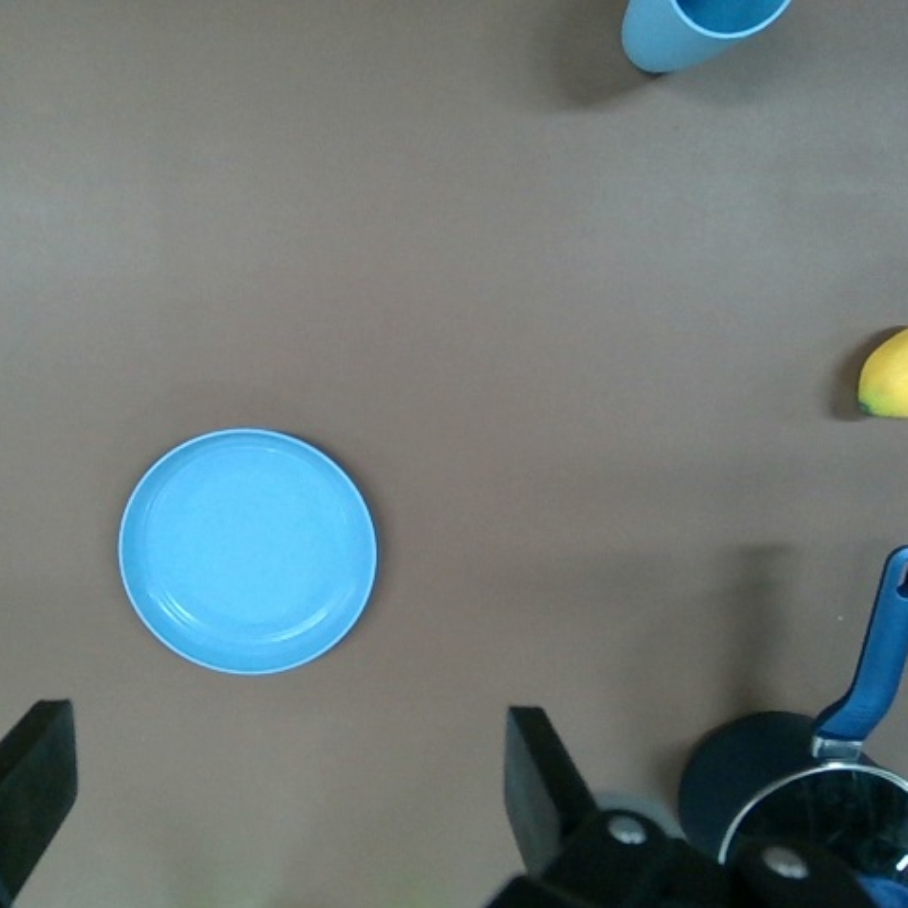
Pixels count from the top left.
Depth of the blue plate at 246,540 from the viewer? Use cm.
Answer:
Somewhere near 57.7 cm.
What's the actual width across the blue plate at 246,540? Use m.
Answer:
Maybe 0.199 m.
